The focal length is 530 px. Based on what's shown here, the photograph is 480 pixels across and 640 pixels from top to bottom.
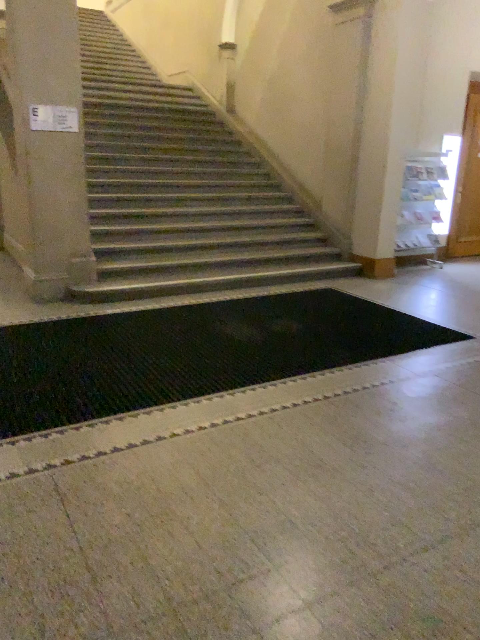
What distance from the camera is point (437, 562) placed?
198 centimetres

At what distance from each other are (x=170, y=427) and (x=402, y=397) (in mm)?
1478

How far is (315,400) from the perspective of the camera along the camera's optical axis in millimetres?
3279

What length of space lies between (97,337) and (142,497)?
2126mm

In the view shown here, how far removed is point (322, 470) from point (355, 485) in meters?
0.17

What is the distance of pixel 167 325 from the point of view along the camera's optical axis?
4.60 meters

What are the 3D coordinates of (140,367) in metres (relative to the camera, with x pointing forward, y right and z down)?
(3.67, -0.69, 0.38)

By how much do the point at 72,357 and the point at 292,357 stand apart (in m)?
1.59

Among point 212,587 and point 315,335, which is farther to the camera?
point 315,335

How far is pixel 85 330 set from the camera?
4.37m

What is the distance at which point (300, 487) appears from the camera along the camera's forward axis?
2398 mm

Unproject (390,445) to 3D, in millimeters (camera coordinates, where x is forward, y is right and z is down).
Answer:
(2777, 792, 692)

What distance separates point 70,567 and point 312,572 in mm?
870

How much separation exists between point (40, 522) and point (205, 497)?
0.68 m

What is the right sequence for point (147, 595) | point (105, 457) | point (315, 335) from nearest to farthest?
point (147, 595) < point (105, 457) < point (315, 335)

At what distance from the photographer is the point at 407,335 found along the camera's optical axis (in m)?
4.47

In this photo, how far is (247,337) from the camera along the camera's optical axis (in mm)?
4336

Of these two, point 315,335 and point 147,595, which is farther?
point 315,335

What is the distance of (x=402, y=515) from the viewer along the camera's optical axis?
2234mm

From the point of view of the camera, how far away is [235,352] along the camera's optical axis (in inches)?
158

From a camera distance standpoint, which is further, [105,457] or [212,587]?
[105,457]

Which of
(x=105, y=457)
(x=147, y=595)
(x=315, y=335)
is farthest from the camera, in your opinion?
(x=315, y=335)

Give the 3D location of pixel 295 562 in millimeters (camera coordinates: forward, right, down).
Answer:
(1950, 206, 919)
